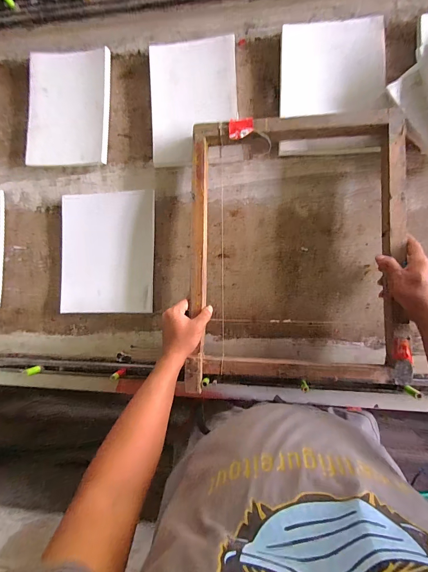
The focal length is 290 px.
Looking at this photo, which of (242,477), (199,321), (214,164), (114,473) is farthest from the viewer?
(214,164)

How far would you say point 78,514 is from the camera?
0.34 meters

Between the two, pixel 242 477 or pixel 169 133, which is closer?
pixel 242 477

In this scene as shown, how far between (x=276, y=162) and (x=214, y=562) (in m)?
0.64

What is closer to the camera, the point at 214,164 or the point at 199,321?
the point at 199,321

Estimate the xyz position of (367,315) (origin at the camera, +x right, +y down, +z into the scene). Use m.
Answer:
(0.308, 0.059, 0.591)

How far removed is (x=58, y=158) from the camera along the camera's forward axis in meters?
0.69

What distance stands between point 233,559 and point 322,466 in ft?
0.48

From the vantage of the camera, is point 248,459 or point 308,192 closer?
point 248,459

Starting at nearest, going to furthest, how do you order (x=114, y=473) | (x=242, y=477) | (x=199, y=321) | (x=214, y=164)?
(x=242, y=477) < (x=114, y=473) < (x=199, y=321) < (x=214, y=164)

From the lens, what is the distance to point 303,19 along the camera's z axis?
2.067 feet

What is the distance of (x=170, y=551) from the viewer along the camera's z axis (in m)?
0.26

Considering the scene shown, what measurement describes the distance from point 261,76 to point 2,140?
2.024ft

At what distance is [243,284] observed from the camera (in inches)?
25.15

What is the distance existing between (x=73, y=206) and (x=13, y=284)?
233 mm

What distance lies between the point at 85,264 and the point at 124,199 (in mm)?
168

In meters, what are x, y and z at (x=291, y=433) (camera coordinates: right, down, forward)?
(0.105, 0.199, 0.397)

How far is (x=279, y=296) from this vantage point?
24.61 inches

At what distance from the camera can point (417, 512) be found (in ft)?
0.94

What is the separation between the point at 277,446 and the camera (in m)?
0.37

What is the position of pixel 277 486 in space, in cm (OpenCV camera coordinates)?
(6.9, 21.8, 32.0)

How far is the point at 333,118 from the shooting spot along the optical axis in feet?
1.83

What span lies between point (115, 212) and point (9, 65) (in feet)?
1.49
